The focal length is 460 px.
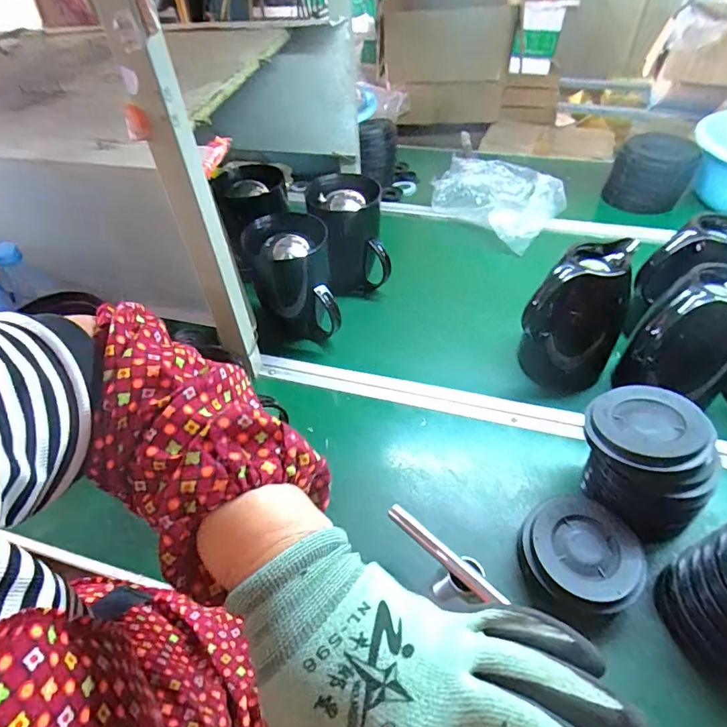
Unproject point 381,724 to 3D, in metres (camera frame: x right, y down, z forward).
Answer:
(0.007, 0.134, 0.170)

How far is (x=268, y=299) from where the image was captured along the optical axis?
75.7 centimetres

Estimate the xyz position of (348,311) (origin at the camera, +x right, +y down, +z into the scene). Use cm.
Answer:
(-2.8, -9.4, 83.7)

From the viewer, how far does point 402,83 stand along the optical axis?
5.131 ft

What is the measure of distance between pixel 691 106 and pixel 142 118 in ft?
8.91

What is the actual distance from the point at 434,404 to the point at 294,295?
28.4cm

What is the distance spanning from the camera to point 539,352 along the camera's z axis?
2.285 ft

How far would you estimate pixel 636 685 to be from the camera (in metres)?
0.45

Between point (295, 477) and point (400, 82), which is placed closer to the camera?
point (295, 477)

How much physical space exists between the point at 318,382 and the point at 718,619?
551 mm

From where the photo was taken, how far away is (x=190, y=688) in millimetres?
332

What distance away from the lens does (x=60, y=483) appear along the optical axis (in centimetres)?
27.6

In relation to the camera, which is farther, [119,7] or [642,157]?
[642,157]

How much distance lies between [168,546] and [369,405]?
1.557 ft

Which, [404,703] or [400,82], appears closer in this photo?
[404,703]

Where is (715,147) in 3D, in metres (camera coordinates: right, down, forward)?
(0.808, -0.496, 1.066)

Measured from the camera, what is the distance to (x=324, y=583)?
0.21m

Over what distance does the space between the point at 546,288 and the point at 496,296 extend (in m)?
0.37

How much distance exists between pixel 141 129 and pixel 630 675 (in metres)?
0.73

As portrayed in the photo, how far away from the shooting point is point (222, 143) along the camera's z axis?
21.50 inches

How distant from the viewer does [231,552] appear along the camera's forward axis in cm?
22.6

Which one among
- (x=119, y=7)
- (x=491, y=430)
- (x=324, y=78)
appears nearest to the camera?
(x=119, y=7)

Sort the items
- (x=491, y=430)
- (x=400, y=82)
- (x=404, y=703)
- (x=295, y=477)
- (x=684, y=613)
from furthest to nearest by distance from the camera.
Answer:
(x=400, y=82), (x=491, y=430), (x=684, y=613), (x=295, y=477), (x=404, y=703)
